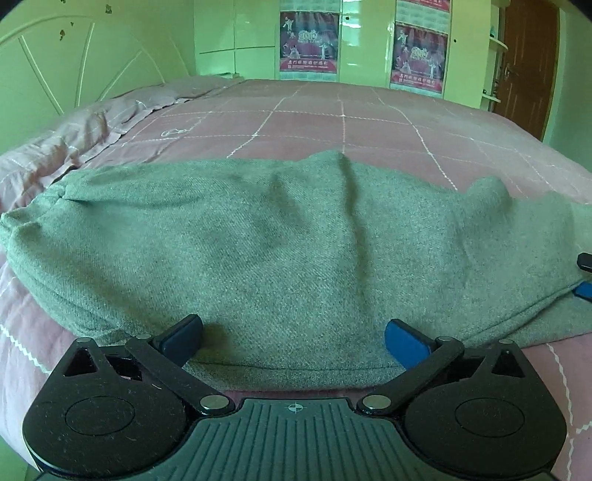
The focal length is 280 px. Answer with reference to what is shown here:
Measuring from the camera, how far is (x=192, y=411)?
0.061 metres

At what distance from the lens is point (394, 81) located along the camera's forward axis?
151.1 cm

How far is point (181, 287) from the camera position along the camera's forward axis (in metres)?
0.161

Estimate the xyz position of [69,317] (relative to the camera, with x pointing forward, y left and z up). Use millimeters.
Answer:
(127, 140, -36)

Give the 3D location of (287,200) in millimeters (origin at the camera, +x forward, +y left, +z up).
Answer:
(230, 7, 49)

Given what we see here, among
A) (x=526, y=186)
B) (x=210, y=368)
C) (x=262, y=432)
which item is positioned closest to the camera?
(x=262, y=432)

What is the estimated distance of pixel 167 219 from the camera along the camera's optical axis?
20.3 cm

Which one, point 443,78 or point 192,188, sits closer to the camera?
point 192,188

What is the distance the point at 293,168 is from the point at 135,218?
160mm

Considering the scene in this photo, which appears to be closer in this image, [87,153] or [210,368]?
[210,368]

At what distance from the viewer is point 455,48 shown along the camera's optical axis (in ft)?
4.062

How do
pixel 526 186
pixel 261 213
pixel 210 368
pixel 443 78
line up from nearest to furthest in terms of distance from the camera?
pixel 210 368 → pixel 261 213 → pixel 526 186 → pixel 443 78

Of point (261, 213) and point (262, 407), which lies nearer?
point (262, 407)

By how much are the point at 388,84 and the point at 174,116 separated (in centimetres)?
157.5

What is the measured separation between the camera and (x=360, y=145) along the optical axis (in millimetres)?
401

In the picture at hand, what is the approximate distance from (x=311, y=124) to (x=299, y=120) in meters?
0.038

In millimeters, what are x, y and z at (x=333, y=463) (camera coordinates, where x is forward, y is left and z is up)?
(43, -7, -40)

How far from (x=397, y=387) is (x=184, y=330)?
0.091m

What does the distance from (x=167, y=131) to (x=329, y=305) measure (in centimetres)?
52.7

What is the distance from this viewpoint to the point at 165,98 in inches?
27.06

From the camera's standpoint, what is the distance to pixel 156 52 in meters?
1.008

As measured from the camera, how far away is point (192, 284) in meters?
0.163

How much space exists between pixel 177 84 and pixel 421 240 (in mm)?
1140
